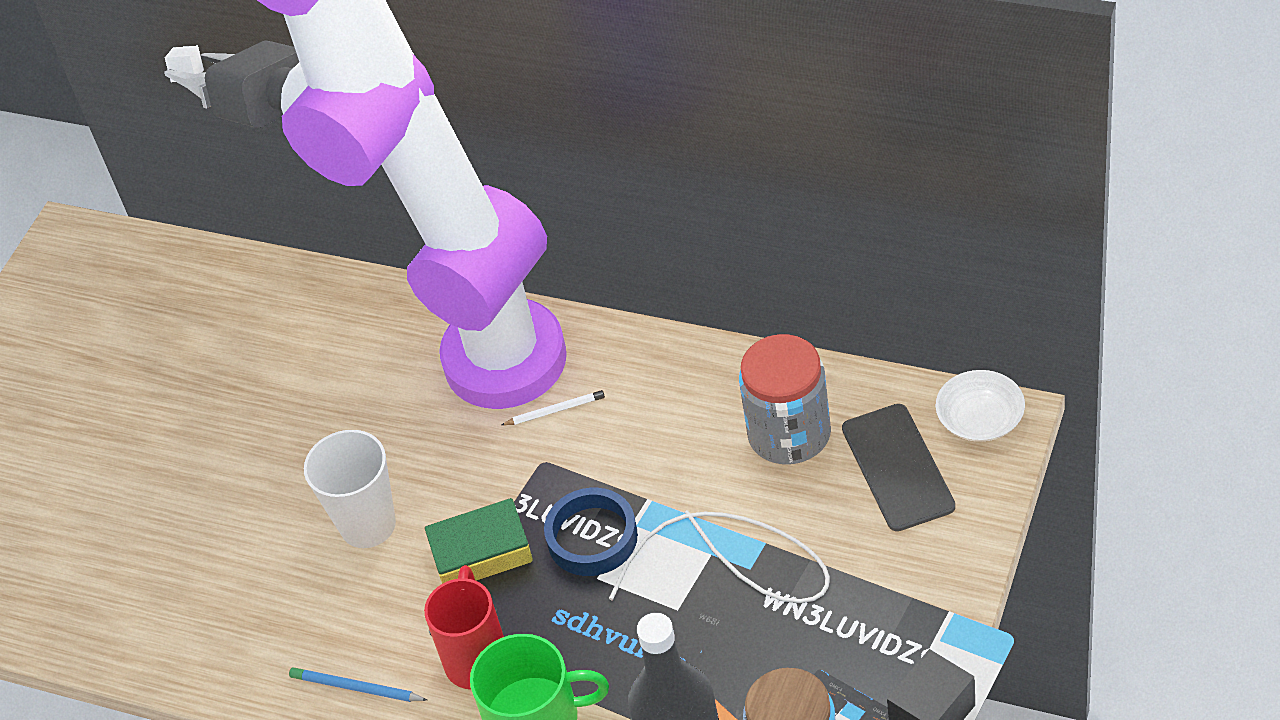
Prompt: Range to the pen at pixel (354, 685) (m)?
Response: 2.32 metres

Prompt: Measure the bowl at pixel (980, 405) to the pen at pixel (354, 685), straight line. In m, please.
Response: 0.71 metres

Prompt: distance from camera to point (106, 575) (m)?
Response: 2.46 metres

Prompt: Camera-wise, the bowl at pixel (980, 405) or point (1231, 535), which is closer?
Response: the bowl at pixel (980, 405)

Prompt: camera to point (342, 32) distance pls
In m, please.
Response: 2.19 metres

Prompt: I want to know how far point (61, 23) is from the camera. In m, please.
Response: 2.76 metres

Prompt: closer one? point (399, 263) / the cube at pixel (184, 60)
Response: the cube at pixel (184, 60)

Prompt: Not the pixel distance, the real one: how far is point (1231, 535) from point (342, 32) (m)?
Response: 1.71 metres

